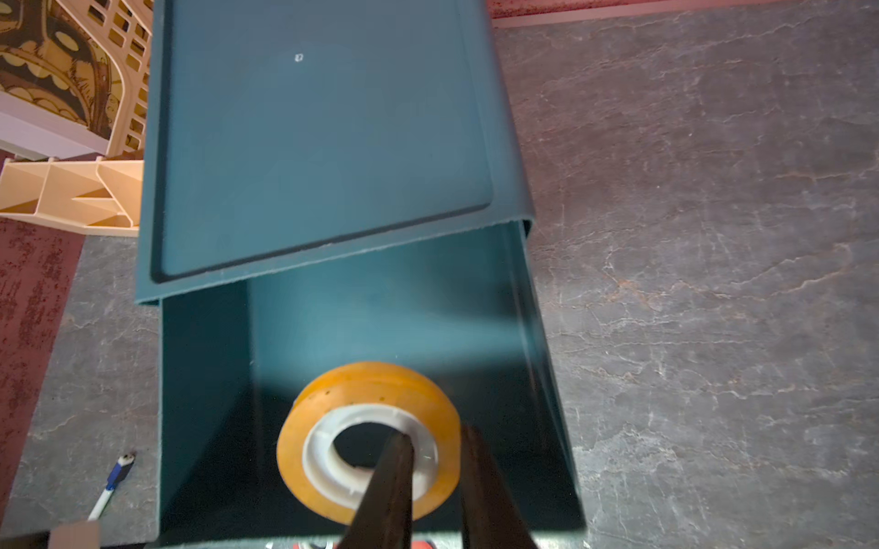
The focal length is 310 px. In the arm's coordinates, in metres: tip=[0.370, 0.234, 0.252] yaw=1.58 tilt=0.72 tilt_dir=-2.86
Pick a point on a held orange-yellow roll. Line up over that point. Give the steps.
Held orange-yellow roll: pixel (375, 382)
Going straight down, the gripper lands at: (435, 444)
Offset right in the picture ≈ -0.015 m
Offset up in the picture ≈ 0.018 m
Picture right, in the arm's axes = (cos(yaw), sin(yaw)) = (cos(1.58), sin(1.58)) = (-0.009, 1.000)
Picture up, in the arm's axes = (-sin(yaw), cos(yaw)) = (-1.000, -0.009)
Move = offset right · picture right + offset up · picture up = -0.015 · (-0.009, 1.000) + 0.018 · (-1.000, -0.009) = (-0.018, -0.015) m
Goal = tip + move = (0.370, 0.234) + (-0.018, -0.015) = (0.352, 0.219) m
Distance to move = √((-0.018)² + (-0.015)²) = 0.023 m
Lined up before the move (within 0.02 m)? 0.023 ≥ 0.02, so no
